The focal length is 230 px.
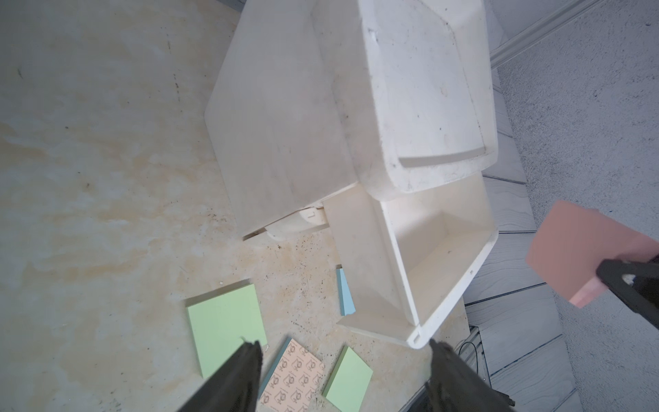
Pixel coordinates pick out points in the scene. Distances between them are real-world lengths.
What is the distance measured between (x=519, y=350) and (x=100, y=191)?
0.969m

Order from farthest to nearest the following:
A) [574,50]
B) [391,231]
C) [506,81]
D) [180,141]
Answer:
[506,81] > [574,50] > [180,141] > [391,231]

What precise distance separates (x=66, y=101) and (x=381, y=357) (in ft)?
1.820

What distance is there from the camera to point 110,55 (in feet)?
0.853

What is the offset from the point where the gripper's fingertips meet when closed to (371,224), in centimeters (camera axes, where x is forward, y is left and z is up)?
(7.6, -2.5, 4.5)

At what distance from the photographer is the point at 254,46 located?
0.192 m

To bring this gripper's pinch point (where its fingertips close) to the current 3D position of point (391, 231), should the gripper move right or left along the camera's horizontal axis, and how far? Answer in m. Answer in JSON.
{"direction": "right", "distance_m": 0.038}

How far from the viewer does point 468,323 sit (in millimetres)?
716

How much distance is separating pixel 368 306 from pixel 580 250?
208 millimetres

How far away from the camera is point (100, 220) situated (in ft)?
0.757

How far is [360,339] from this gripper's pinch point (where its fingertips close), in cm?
36.6

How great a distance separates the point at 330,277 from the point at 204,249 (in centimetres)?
20.2

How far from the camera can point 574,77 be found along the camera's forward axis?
0.552m

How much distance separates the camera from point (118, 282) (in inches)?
9.11

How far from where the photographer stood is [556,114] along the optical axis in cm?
58.1

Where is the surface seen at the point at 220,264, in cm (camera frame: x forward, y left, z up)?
(29.5, 14.9, -5.6)

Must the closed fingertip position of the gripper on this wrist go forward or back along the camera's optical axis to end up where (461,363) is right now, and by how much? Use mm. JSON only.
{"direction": "back", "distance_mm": 19}

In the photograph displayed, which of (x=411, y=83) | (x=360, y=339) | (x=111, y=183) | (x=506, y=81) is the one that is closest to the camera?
(x=411, y=83)

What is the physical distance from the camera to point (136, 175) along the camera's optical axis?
25.5cm

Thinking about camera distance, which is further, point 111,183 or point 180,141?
point 180,141

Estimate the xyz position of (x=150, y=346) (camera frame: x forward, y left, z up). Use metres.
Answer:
(0.237, 0.193, -0.125)

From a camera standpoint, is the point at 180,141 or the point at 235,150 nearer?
the point at 235,150

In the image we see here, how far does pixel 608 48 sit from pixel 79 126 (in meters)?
0.943

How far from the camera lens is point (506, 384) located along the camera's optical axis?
704mm

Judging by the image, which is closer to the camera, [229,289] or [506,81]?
[229,289]

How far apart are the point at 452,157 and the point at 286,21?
177mm

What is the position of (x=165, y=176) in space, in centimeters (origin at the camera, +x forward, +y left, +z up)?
(27.2, 20.3, 4.5)
